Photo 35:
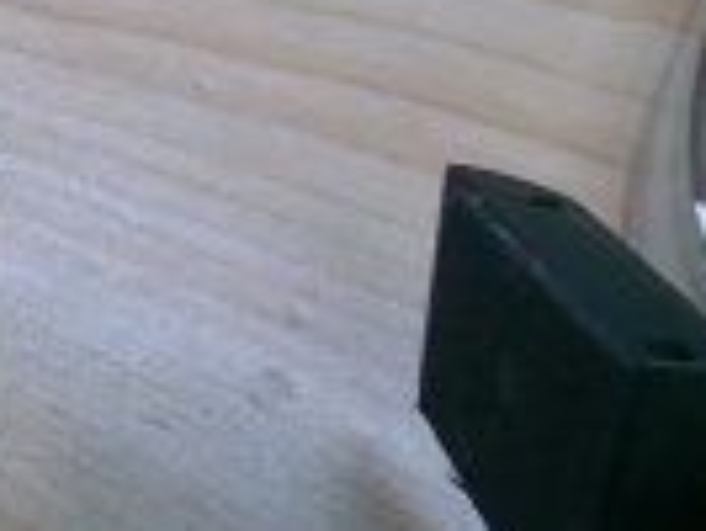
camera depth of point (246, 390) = 12.6 centimeters
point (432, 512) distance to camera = 12.2 centimeters
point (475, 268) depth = 9.5 centimeters
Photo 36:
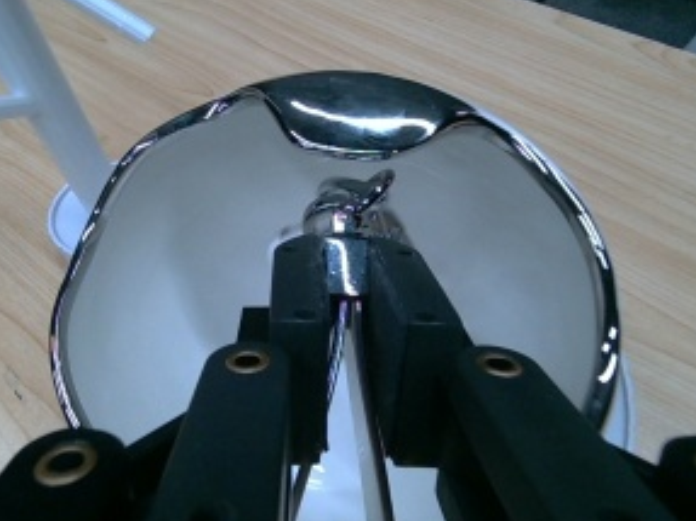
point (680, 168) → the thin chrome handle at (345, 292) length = 22.8 centimeters
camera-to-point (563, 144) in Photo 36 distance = 27.1 centimeters
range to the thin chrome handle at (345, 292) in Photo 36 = 10.1 centimeters
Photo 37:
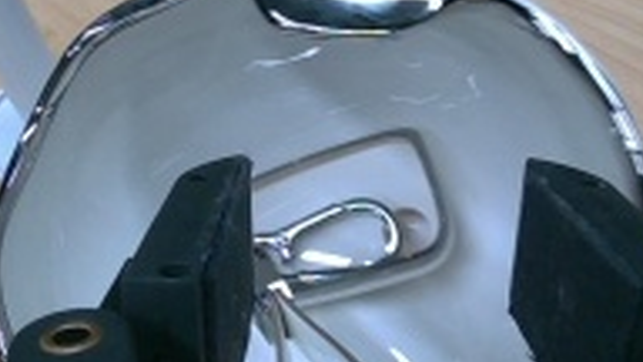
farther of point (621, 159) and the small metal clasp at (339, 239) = the small metal clasp at (339, 239)
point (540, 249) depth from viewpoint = 9.5 centimeters
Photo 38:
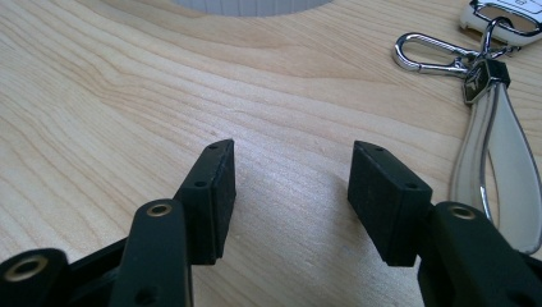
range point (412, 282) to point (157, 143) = 11.2 centimeters
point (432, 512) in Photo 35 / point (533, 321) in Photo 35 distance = 4.2 centimeters
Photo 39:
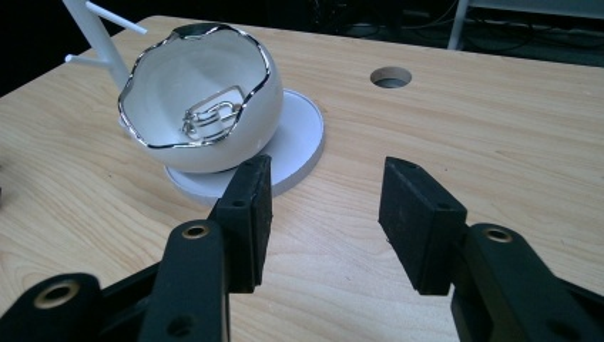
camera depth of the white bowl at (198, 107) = 31.4 centimeters
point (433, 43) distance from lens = 163.7 centimeters
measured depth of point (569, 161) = 26.0 centimeters
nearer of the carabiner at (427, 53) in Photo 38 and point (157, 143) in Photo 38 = point (157, 143) in Photo 38
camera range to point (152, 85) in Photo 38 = 13.7 centimeters
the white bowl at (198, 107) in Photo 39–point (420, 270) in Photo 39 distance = 28.5 centimeters
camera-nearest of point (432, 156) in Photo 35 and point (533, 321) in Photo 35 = point (533, 321) in Photo 35
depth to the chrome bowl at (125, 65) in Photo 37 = 16.4 centimeters
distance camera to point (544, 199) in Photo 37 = 9.4 centimeters
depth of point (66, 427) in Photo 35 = 12.1 centimeters
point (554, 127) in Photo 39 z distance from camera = 28.8 centimeters
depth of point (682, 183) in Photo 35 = 14.2 centimeters
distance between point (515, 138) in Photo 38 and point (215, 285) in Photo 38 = 12.5 centimeters
